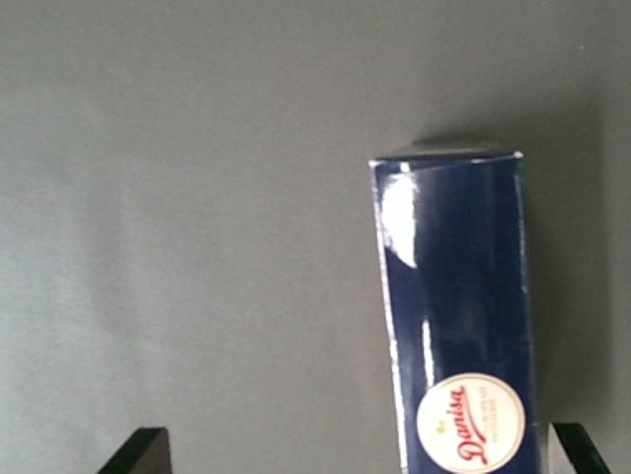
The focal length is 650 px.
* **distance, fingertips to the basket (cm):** not found
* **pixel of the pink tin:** no pink tin in this image
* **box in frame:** true
